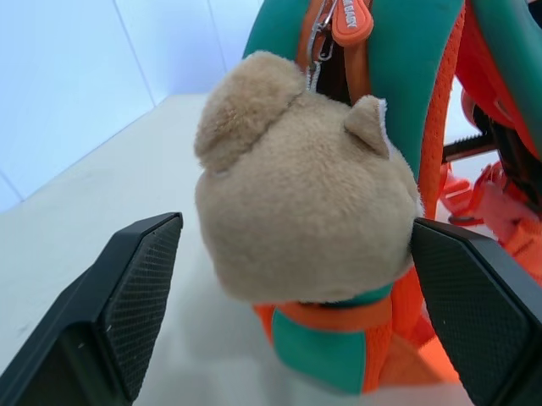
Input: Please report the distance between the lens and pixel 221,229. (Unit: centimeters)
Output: 9.6
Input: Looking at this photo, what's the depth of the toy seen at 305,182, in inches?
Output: 3.6
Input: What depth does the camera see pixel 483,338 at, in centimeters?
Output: 6.9
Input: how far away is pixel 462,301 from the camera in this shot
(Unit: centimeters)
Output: 7.5
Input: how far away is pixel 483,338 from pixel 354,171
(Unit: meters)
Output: 0.049
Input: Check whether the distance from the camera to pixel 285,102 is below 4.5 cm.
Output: No.
